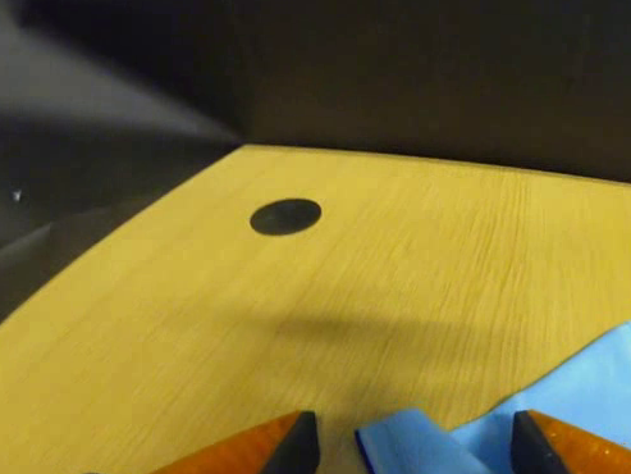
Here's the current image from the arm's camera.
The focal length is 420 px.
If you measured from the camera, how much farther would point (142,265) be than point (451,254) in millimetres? 38 mm
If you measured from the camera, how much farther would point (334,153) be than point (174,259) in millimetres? 91 mm
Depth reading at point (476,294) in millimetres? 189 mm
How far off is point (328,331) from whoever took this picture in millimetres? 187 mm
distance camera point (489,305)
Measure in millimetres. 181 mm
